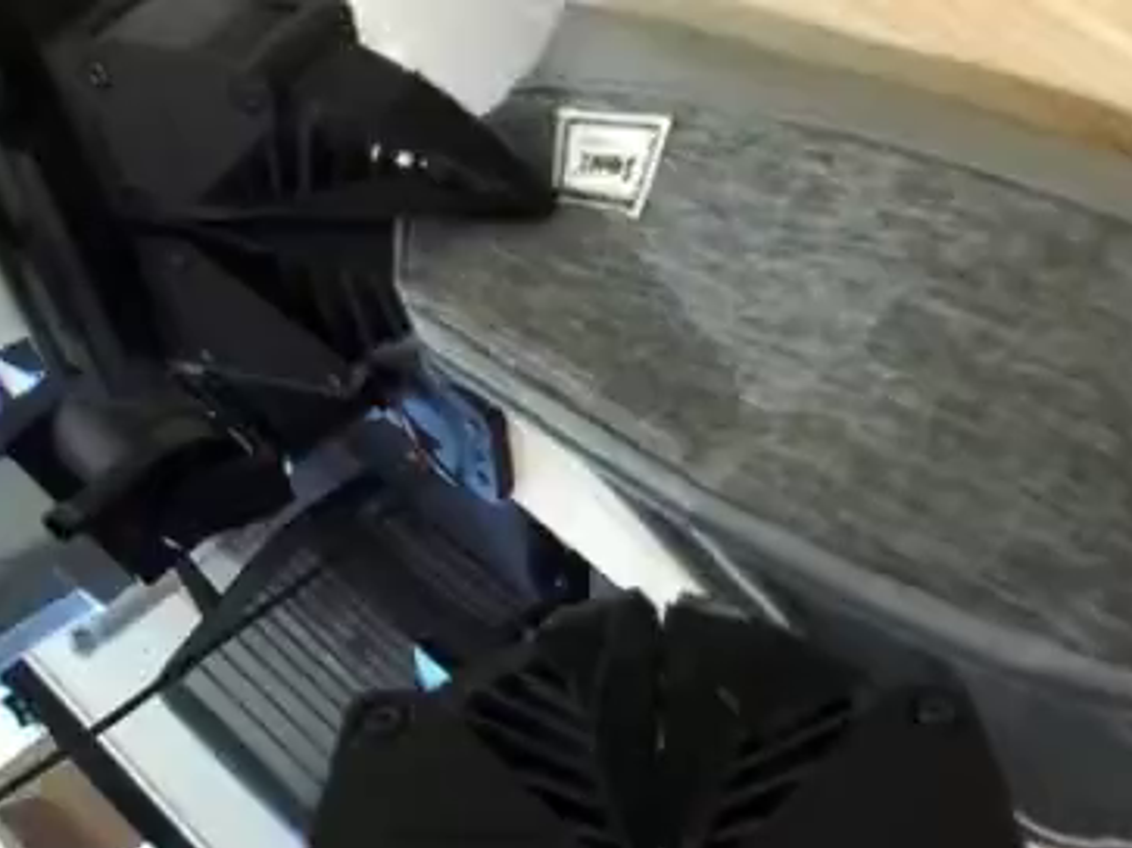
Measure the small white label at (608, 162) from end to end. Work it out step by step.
Actual size: about 2.1 cm
Edges: (604, 207), (613, 114)
Size in the image = sqrt((613 - 604)^2 + (207 - 114)^2) = 93 px
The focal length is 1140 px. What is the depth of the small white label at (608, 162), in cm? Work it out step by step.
Distance from the camera = focal length * actual size / size in the image = 1140 * 2.1 / 93 = 25.7 cm
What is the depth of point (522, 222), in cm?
25.5
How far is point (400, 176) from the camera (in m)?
0.25
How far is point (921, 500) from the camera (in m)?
0.19
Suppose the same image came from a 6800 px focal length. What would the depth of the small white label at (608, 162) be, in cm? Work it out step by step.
Distance from the camera = focal length * actual size / size in the image = 6800 * 2.1 / 93 = 153.5 cm
